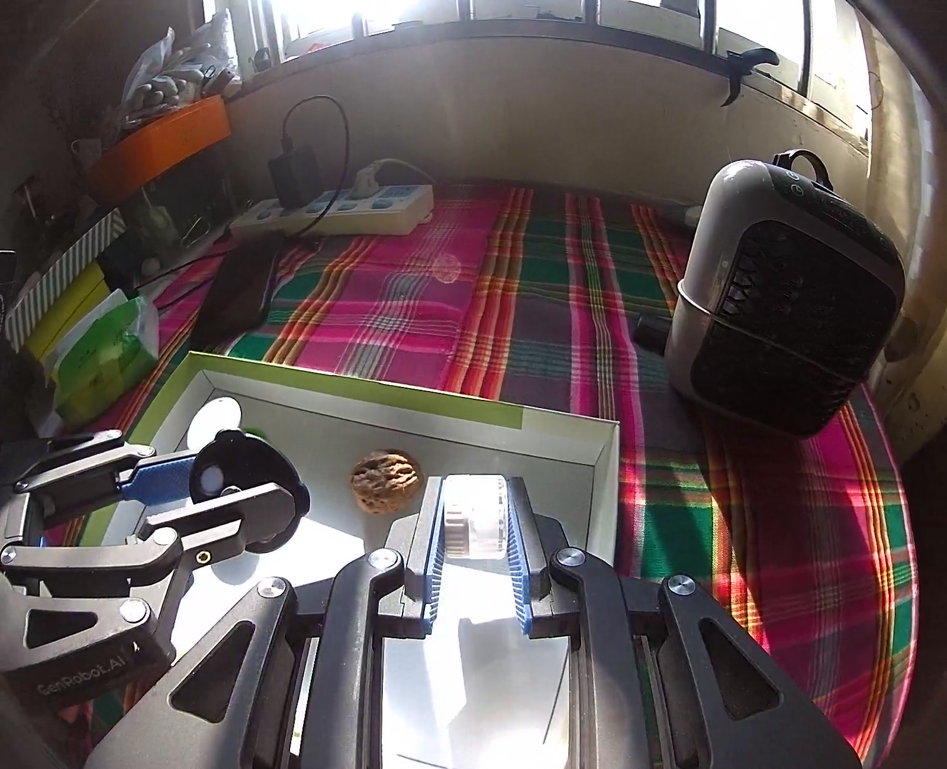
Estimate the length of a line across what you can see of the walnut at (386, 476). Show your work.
Actual size ≈ 2.5 cm
Edge pixels: (386, 449), (386, 512)
Apparent size = 512 - 449 = 63 px
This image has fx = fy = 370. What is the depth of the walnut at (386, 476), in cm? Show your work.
Depth = focal length × actual size / apparent size = 370 × 2.5 / 63 = 14.7 cm
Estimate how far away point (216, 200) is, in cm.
40.4
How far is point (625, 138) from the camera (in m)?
0.312
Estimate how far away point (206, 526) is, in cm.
8.4
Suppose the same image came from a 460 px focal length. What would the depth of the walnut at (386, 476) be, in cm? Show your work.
Depth = focal length × actual size / apparent size = 460 × 2.5 / 63 = 18.3 cm
